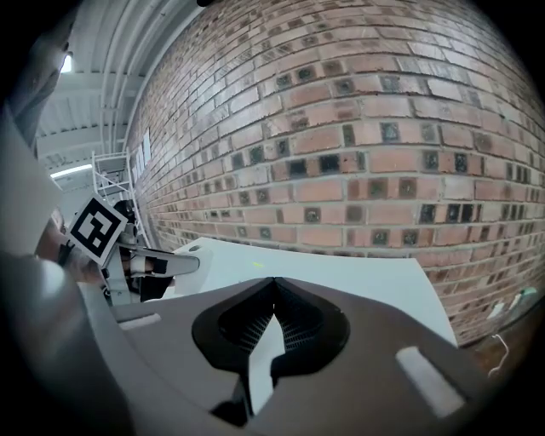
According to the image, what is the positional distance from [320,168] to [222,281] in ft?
1.170

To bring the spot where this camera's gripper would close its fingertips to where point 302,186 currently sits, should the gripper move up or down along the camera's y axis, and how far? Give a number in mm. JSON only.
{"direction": "up", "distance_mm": 123}

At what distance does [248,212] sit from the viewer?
1.354 feet

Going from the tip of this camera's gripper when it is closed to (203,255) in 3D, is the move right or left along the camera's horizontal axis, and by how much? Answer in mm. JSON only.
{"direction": "left", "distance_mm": 119}

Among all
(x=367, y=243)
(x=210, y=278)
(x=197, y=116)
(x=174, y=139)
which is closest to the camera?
(x=367, y=243)

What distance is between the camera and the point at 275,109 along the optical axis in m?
0.278

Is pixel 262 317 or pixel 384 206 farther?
pixel 384 206

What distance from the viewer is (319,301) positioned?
0.061 meters

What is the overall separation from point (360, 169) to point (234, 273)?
15.17 inches

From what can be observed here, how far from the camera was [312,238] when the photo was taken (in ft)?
1.105

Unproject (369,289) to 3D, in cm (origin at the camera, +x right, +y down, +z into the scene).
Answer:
(17.5, 13.7, 18.7)

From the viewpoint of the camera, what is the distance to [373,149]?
0.214m

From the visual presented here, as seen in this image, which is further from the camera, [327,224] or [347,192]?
[327,224]

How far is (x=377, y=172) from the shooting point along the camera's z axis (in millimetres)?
224

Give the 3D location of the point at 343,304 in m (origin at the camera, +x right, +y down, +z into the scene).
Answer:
(0.037, 0.048, 0.057)

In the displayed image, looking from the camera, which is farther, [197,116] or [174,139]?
[174,139]

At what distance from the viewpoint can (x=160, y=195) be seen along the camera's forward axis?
2.545 ft

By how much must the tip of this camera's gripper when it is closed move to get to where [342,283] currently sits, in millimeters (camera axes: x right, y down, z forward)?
(142, 81, 114)

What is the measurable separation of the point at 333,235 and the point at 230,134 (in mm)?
428

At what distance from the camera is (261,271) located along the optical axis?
0.994ft

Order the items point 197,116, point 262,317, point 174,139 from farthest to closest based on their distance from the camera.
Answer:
point 174,139, point 197,116, point 262,317

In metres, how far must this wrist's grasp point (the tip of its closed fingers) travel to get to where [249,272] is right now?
0.222

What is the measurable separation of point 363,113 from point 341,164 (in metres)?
0.126

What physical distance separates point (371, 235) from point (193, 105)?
78.9 centimetres

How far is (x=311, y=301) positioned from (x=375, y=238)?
0.298 meters

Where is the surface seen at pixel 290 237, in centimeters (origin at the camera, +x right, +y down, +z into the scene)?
(4.7, 6.3, 36.6)

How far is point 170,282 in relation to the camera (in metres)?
0.160
